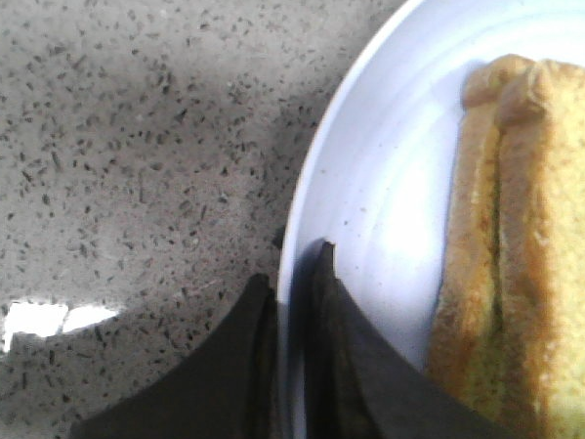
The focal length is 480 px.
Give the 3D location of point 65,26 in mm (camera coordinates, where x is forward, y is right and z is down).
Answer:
(132, -62, -53)

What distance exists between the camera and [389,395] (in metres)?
0.07

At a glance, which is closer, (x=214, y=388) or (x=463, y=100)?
(x=214, y=388)

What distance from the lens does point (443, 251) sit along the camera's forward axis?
0.16m

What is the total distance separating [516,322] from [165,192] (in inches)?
4.05

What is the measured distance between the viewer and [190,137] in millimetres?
137

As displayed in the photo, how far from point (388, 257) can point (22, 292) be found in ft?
0.34

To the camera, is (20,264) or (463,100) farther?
(463,100)

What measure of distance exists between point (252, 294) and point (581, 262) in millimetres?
88

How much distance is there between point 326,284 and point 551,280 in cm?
6.2

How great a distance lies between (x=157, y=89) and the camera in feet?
0.45

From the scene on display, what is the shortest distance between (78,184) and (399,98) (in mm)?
97

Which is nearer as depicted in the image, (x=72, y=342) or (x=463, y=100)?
(x=72, y=342)

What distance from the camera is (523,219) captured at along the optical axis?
0.425ft

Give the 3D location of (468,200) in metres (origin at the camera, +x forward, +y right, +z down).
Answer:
(0.145, 0.053, -0.006)

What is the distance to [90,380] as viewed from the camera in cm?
13.0

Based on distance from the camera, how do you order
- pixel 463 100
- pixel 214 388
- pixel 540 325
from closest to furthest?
pixel 214 388 → pixel 540 325 → pixel 463 100

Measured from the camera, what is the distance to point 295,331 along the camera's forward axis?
0.394ft

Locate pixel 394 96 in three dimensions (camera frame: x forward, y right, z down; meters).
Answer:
(0.145, 0.031, -0.038)

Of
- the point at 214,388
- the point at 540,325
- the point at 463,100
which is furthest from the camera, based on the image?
the point at 463,100

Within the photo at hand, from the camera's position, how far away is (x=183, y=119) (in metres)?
0.14

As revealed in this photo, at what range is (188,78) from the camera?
0.14 m

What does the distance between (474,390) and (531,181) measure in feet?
0.19
